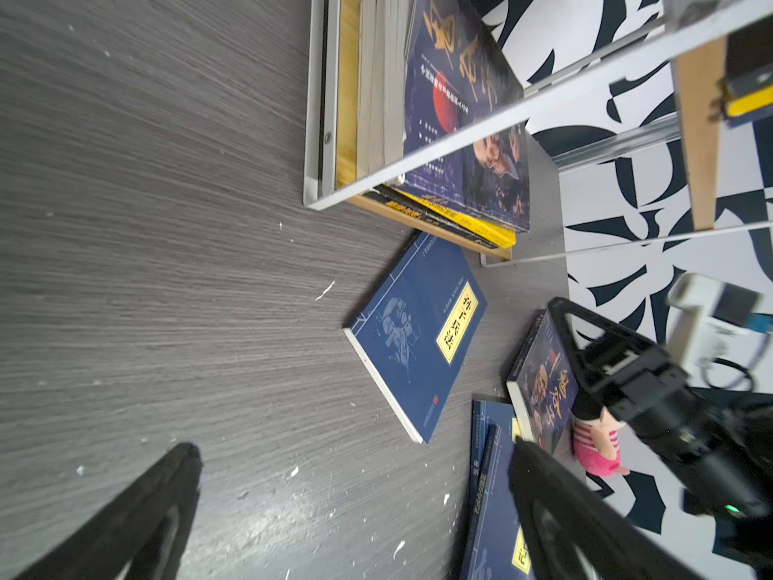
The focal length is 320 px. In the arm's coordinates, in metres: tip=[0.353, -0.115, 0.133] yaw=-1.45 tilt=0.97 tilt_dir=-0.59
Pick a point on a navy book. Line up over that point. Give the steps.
Navy book: at (409, 335)
Spot straight below the gripper: (203, 410)
Offset right in the picture ≈ 0.177 m
Offset up in the picture ≈ 0.043 m
Picture right, in the arm's axes = (cos(yaw), sin(yaw)) = (cos(-1.45), sin(-1.45)) = (0.121, -0.993)
Picture up, in the arm's axes = (-sin(yaw), cos(yaw)) = (0.993, 0.121)
Move = offset right × picture right + offset up × picture up = 0.177 × (0.121, -0.993) + 0.043 × (0.993, 0.121) = (0.064, -0.171) m
New position = tip + move = (0.353, -0.115) + (0.064, -0.171) = (0.417, -0.286) m
Distance to move = √(0.064² + (-0.171)²) = 0.183 m
Lined up before moving (within 0.02 m)? 0.183 ≥ 0.02, so no
